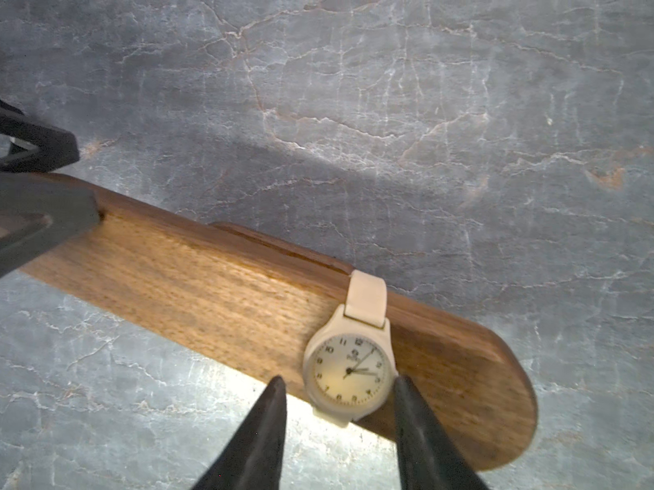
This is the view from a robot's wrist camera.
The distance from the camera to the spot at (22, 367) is twenty-four centimetres.
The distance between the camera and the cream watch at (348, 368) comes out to nine centimetres.
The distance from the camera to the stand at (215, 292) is eleven centimetres.
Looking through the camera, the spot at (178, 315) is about eleven centimetres away.
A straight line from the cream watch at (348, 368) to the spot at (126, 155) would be twenty-four centimetres long.
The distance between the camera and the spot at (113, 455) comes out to twenty-two centimetres.
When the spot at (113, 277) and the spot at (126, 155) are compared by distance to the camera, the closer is the spot at (113, 277).
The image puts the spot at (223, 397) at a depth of twenty centimetres.
